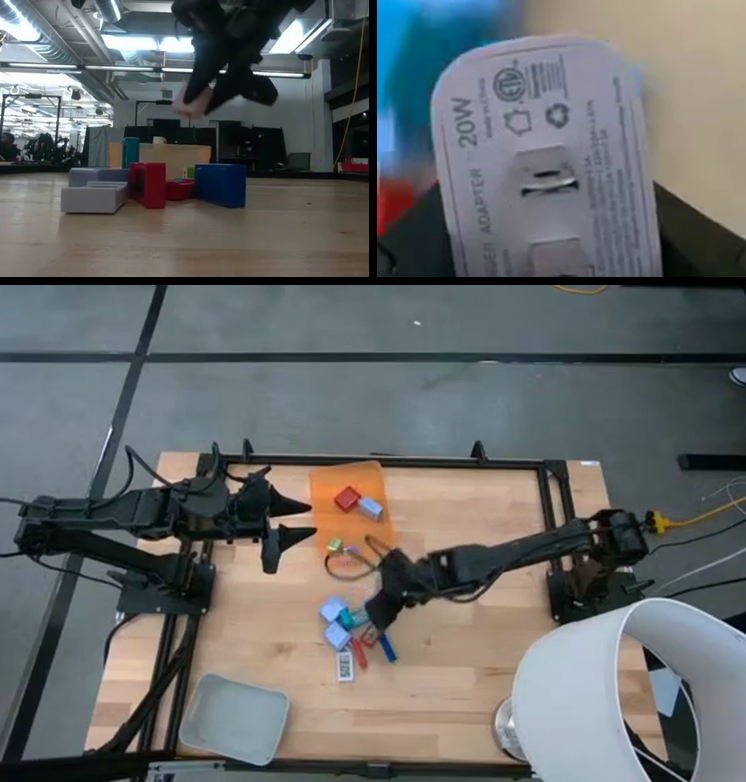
**Quick one: depth of the spot at pixel [555, 9] (inches)?**
About 8.5 inches from the camera.

**Quick one: depth of the spot at pixel [731, 192] (inches)?**
About 7.8 inches from the camera.

**Quick one: depth of the white plug adapter near [546, 193] (inches)?**
About 2.9 inches from the camera.

**Quick one: depth of the spot at pixel [546, 241] (inches)?**
About 2.9 inches from the camera.

**Quick one: depth of the spot at pixel [531, 156] (inches)?**
About 2.8 inches from the camera.

**Quick one: depth of the spot at pixel [737, 114] (inches)?**
About 7.8 inches from the camera.

**What's the distance from my viewpoint to the spot at pixel [609, 107] (inches)?**
Depth: 2.8 inches.

